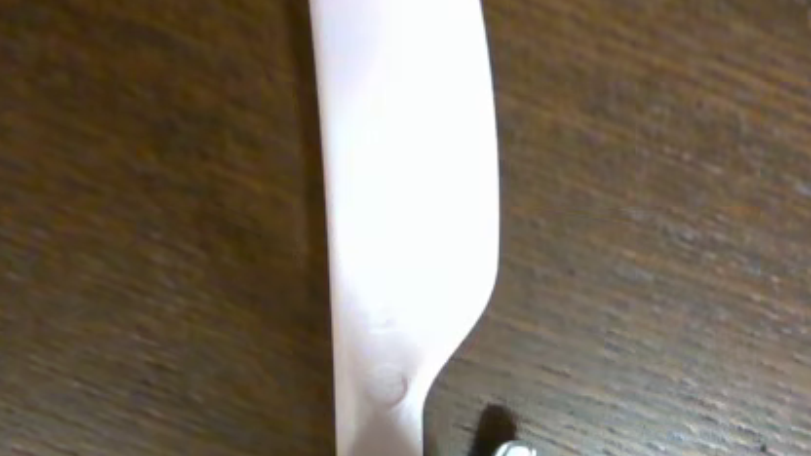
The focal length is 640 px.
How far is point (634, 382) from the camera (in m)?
0.093
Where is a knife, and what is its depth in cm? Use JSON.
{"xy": [406, 92], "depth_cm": 7.7}
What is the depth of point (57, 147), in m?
0.078
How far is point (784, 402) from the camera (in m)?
0.096
